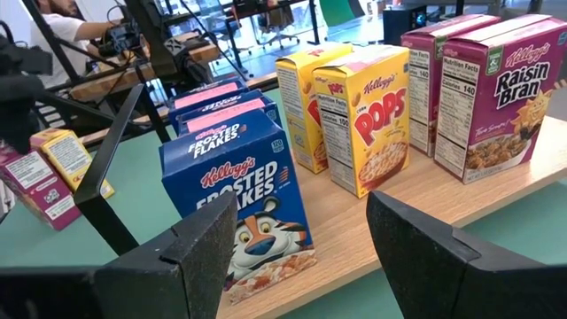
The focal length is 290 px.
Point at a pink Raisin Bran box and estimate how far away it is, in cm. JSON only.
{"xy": [502, 58], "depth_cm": 19.9}
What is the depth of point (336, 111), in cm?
23.2
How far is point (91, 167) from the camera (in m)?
0.146
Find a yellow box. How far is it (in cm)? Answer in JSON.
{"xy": [363, 80], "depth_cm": 21.3}
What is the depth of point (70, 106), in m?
0.581
